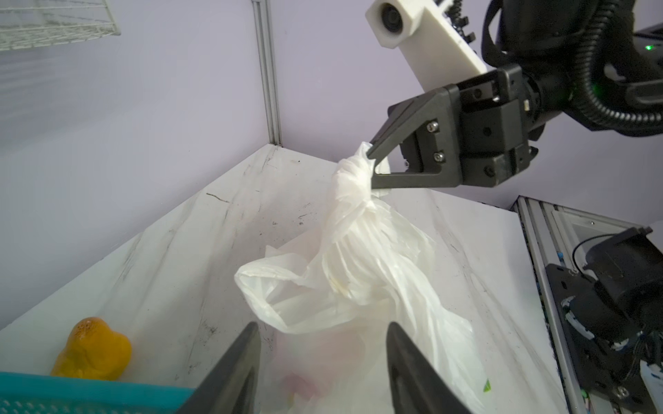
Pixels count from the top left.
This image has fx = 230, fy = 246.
| the surface at (495, 388) compared to the surface at (511, 144), nearer | surface at (511, 144) |
| the surface at (334, 122)–the surface at (465, 298) distance (cm) | 52.1 |
| the knot located at (353, 175) range from camera (cm) | 14.3 |
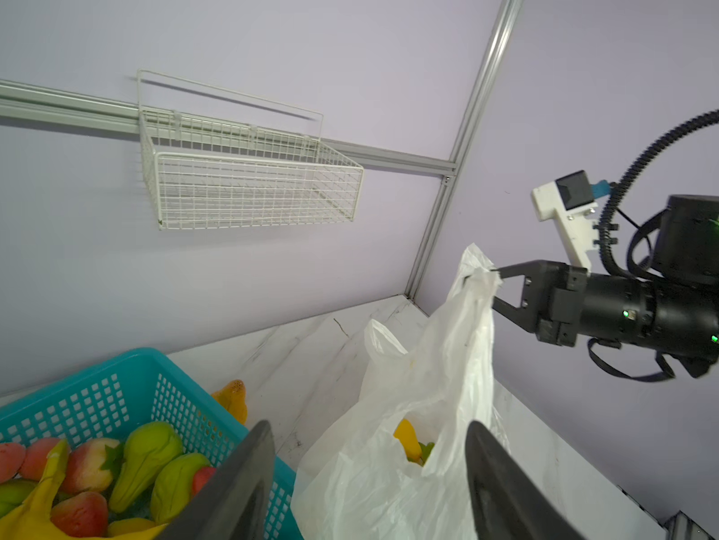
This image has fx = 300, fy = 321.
| the surface at (139, 182) compared to the surface at (641, 411), nearer | surface at (139, 182) |
| the fruits located at (145, 449)–the surface at (265, 325) distance (cm) | 34.6 |
| the fruits located at (145, 449) range from camera (cm) | 39.0 |
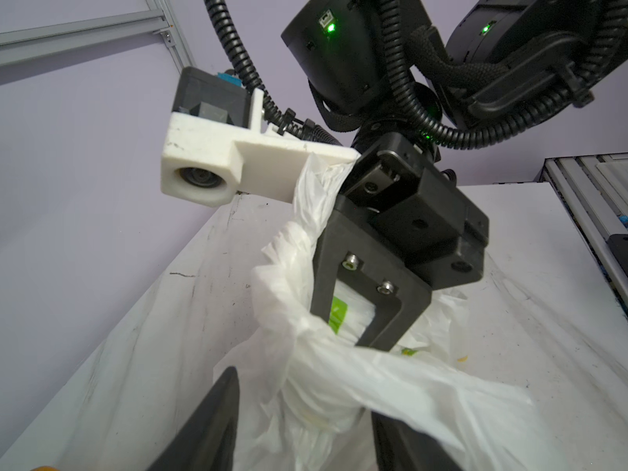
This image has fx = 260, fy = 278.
| the surface at (154, 454) compared to the surface at (221, 282), nearer | surface at (154, 454) |
| the surface at (215, 288)–the surface at (530, 169) distance (cm) | 65.3 |
| the surface at (57, 423) range from camera (cm) | 35.4 |
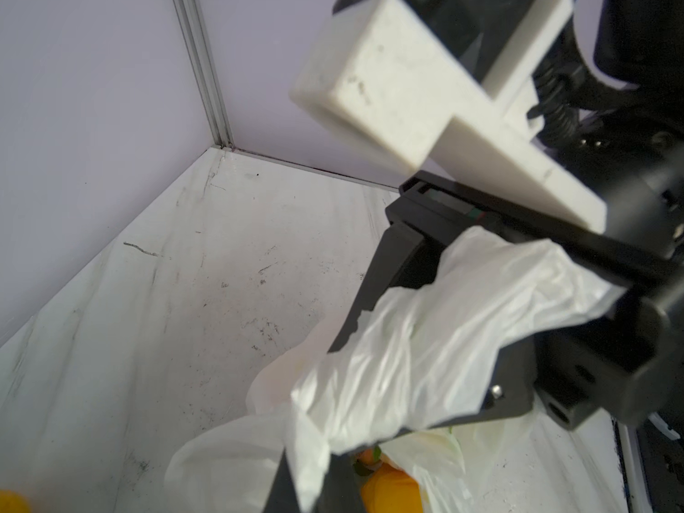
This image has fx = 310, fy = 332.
| the surface at (126, 447) compared to the surface at (345, 498), nearer | surface at (345, 498) |
| the surface at (43, 436)–the surface at (230, 117) distance (cm) | 58.8 |
| the surface at (230, 117) range from camera (cm) | 65.4 |
